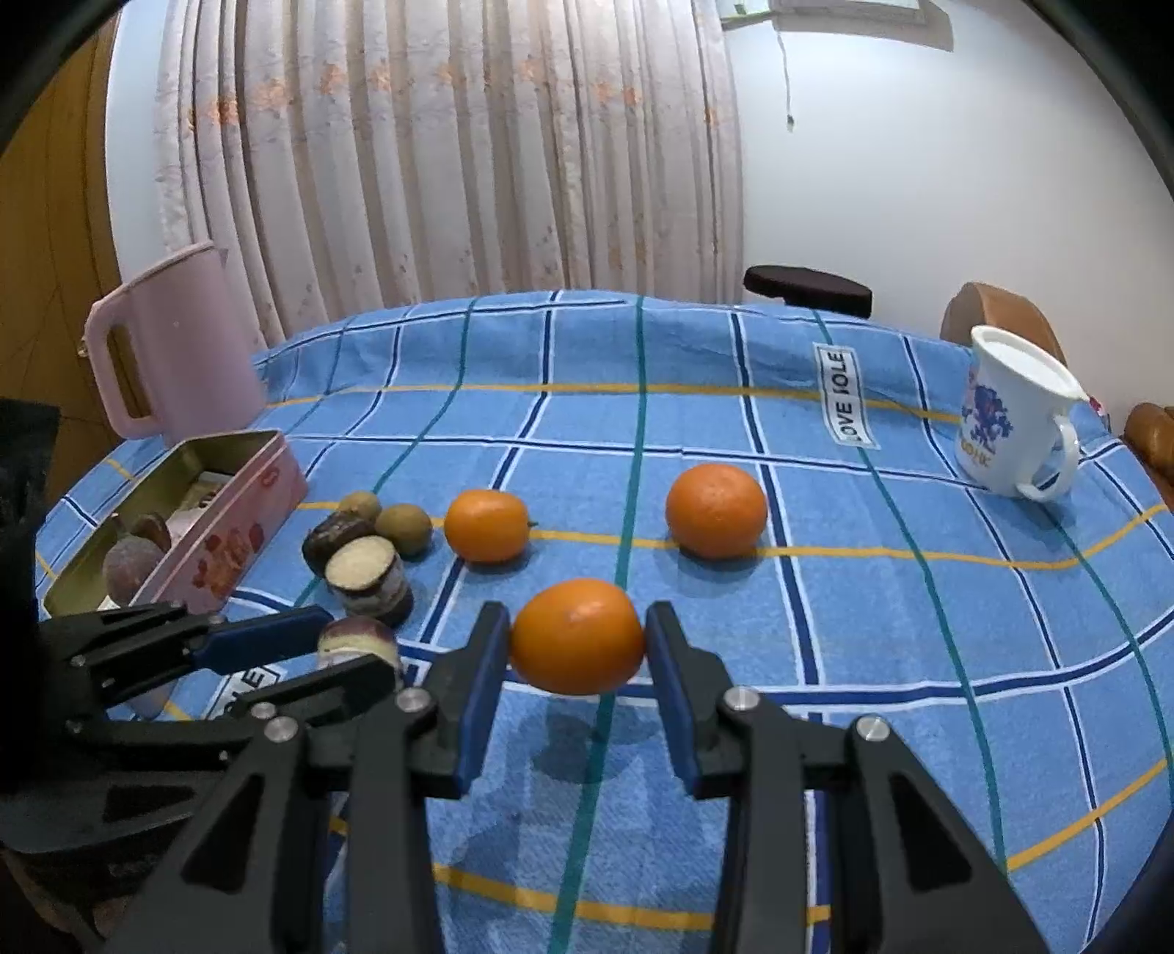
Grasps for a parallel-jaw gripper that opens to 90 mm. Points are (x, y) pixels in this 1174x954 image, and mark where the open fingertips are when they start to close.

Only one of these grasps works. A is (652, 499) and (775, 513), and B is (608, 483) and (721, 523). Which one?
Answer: A

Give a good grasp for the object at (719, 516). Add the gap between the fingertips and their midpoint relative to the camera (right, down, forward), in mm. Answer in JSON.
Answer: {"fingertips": [[625, 507], [803, 545]], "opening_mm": 87, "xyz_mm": [65, 11, 200]}

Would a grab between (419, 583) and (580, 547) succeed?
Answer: No

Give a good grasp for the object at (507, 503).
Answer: [[417, 553], [567, 519]]

